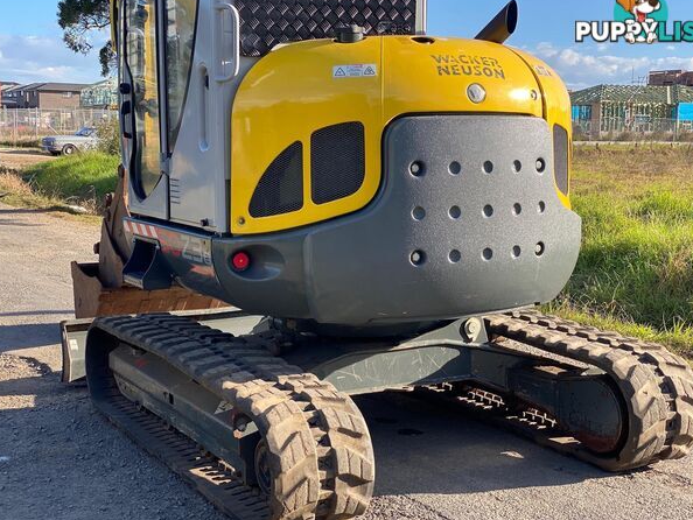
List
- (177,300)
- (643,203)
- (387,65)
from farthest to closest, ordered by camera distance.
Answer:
(643,203) > (177,300) > (387,65)

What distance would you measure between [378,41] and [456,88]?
0.42 metres

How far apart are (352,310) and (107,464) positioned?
1728 mm

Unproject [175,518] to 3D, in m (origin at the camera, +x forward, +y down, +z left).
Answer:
(4.27, 1.19, 0.78)

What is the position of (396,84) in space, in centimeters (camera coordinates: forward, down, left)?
(409, -77, -22)

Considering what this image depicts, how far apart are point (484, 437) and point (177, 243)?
211cm

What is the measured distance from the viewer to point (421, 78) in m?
4.11

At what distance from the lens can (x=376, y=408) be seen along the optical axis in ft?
19.6

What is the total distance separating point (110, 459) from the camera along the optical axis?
5063mm

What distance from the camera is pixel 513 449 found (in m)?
5.23

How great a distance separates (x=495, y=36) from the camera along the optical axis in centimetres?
471

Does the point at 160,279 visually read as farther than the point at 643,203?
No

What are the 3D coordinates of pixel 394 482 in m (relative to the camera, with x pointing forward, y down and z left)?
(4.73, 1.13, -0.25)

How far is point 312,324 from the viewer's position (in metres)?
4.80

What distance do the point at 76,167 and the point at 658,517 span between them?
72.4ft

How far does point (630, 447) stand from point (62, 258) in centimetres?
909

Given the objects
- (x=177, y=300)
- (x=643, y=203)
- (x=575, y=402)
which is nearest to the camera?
(x=575, y=402)

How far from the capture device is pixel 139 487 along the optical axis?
4.64m

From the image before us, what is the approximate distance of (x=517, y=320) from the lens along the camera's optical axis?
558 cm

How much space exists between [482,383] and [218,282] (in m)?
1.75

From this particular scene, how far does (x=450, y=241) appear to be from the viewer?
4.21 meters

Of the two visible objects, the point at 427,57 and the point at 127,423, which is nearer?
the point at 427,57

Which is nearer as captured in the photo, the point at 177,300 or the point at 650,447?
the point at 650,447
